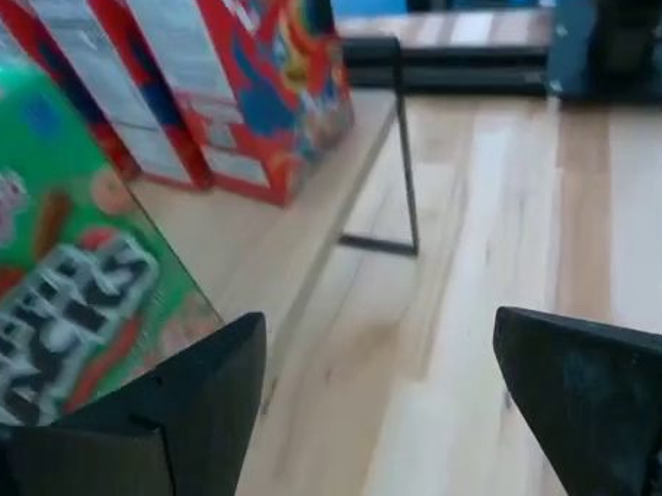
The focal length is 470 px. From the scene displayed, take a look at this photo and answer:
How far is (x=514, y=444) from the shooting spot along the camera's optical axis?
280 millimetres

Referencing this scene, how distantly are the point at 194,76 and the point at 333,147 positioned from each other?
0.290ft

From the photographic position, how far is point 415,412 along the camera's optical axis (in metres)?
0.31

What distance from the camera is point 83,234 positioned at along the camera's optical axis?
10.4 centimetres

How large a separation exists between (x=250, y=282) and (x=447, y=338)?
0.589 feet

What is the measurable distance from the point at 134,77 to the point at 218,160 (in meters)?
0.05

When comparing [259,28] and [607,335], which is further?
[259,28]

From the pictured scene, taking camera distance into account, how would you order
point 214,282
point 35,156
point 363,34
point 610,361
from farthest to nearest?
1. point 363,34
2. point 214,282
3. point 35,156
4. point 610,361

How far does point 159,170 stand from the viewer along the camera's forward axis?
0.24 metres

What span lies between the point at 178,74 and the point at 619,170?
0.37 meters

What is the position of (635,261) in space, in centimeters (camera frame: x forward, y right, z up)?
(34.0, 22.3, -1.0)

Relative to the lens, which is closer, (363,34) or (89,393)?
(89,393)

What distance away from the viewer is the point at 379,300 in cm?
37.0

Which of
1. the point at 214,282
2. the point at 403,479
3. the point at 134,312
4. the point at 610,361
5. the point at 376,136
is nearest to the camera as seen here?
the point at 610,361

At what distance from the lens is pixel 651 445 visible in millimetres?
60

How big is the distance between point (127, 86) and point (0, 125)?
121 mm

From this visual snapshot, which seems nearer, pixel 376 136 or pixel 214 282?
pixel 214 282

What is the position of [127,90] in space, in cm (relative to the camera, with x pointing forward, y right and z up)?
(20.0, -8.7, 6.7)

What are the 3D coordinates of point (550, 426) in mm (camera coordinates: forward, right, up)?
(84, 40, -32)

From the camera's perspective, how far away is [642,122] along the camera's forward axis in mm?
430

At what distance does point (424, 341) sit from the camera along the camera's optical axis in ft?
1.11

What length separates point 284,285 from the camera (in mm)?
206

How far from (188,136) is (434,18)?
531 mm
